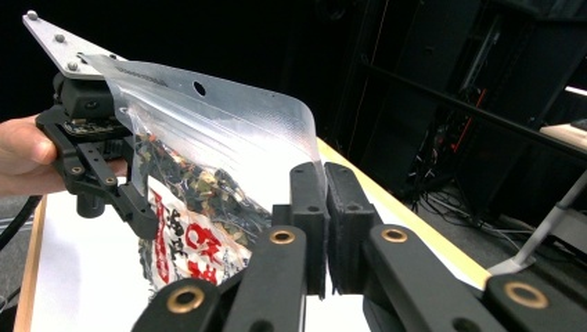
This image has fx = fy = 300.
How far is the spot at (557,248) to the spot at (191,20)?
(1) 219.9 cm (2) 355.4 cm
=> (1)
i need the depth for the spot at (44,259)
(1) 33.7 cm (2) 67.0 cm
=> (1)
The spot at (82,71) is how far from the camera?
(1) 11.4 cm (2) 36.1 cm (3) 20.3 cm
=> (3)
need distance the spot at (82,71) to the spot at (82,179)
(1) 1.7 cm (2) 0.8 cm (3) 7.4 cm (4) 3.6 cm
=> (3)
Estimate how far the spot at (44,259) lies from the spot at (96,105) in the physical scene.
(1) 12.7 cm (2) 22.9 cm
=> (2)
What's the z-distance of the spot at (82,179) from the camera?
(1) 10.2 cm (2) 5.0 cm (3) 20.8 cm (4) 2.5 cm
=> (3)
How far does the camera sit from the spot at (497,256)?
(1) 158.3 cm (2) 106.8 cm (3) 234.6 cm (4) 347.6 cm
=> (1)
